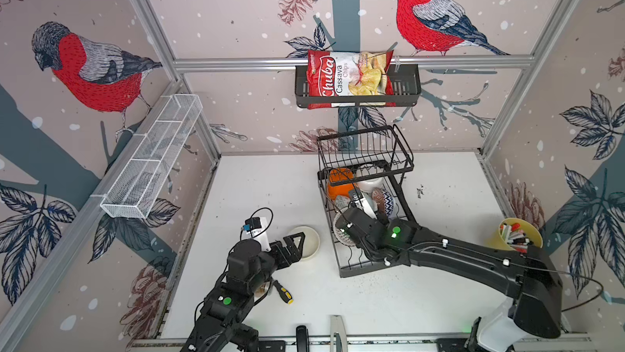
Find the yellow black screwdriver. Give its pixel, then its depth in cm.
(284, 294), 83.5 cm
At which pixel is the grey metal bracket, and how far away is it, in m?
(336, 324), 0.778 m
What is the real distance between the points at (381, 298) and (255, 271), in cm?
42.8
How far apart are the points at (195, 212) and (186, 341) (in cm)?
67.8
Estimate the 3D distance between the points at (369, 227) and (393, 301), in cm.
38.7
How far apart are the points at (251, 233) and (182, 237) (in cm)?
50.0
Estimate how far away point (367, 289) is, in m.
0.864
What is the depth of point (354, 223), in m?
0.574
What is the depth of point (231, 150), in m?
1.264
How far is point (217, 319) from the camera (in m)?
0.534
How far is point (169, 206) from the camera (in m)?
0.956
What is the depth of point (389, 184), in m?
1.095
